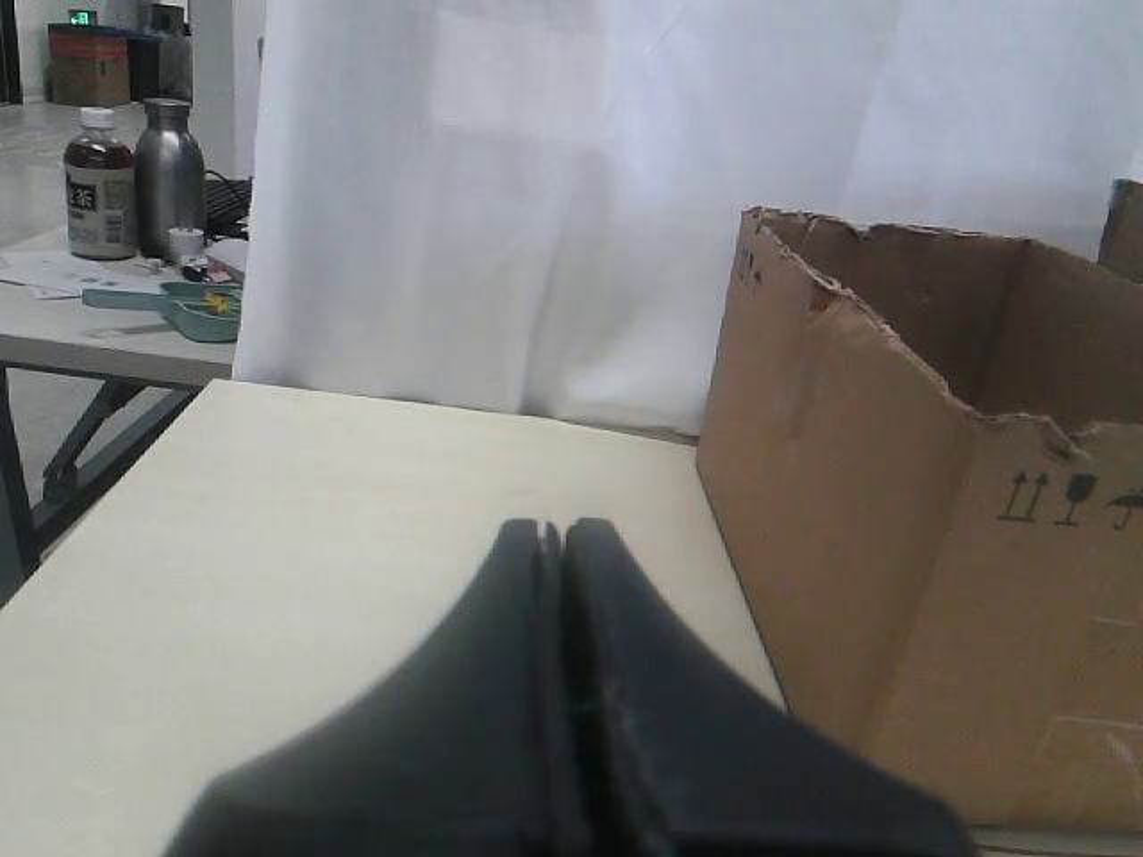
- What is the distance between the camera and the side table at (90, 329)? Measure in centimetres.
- 85.0 cm.
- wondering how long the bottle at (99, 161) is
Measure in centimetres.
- 17.2 cm.
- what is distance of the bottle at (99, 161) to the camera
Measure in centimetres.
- 101.0 cm.
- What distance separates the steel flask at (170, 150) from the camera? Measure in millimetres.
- 1121 mm.
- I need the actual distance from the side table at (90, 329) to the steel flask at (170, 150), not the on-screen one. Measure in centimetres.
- 36.7 cm.
